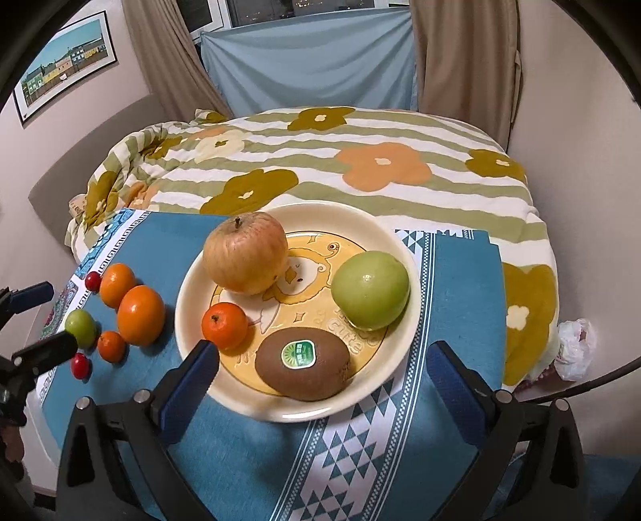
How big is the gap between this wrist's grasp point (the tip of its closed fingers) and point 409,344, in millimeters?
57

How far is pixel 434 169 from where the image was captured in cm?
61.8

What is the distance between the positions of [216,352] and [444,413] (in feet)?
0.504

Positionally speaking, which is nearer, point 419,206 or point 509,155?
point 419,206

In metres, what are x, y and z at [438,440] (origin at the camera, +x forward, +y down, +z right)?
(0.127, 0.116, 0.081)

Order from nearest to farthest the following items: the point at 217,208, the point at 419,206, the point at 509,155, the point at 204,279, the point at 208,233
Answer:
the point at 204,279, the point at 208,233, the point at 419,206, the point at 217,208, the point at 509,155

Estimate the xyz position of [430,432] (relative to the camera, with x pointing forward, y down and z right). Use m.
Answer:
(0.132, 0.110, 0.076)

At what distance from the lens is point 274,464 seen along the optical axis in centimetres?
13.5

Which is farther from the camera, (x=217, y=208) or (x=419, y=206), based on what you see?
(x=217, y=208)

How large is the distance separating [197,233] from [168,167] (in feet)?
3.039

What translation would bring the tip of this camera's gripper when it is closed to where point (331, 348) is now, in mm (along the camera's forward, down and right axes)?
(15, 8, 5)

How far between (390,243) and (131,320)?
0.794ft

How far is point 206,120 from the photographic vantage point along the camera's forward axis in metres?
1.284

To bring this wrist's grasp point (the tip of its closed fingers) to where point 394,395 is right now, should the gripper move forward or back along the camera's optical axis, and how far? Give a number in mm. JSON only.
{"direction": "forward", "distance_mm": 27}

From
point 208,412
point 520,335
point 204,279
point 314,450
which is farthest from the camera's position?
point 520,335

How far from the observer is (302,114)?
38.12 inches

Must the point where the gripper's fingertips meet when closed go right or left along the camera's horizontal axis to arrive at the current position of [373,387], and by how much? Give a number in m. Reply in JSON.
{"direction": "right", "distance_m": 0.030}

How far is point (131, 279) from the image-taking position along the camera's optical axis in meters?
0.231

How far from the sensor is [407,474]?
11.8 centimetres

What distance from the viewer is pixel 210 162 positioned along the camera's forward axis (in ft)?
2.774

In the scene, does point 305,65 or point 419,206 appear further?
point 305,65

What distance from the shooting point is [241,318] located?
0.592ft

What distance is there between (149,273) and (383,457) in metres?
0.329

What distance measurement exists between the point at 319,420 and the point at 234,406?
6.1 centimetres

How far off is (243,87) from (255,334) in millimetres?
1672

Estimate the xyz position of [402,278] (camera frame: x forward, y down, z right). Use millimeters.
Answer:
(156, 3, 54)

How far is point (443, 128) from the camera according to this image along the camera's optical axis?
756 millimetres
